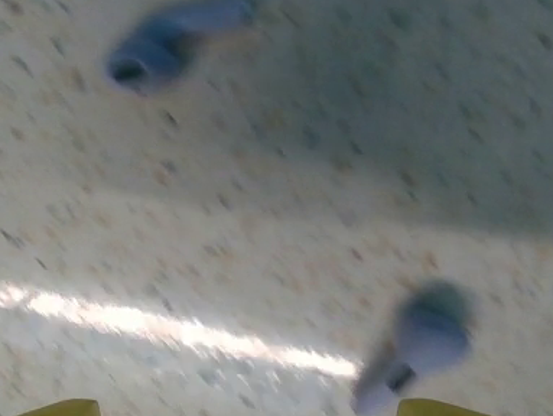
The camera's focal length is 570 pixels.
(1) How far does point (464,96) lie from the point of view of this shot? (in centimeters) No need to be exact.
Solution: 12 centimeters.
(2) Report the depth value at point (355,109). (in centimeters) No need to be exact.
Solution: 12 centimeters.
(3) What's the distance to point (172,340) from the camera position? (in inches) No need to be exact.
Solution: 6 inches.
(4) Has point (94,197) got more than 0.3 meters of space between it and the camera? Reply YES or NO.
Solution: NO.
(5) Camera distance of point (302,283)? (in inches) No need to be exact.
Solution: 5 inches.
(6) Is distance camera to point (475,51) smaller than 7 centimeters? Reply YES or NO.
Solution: NO.
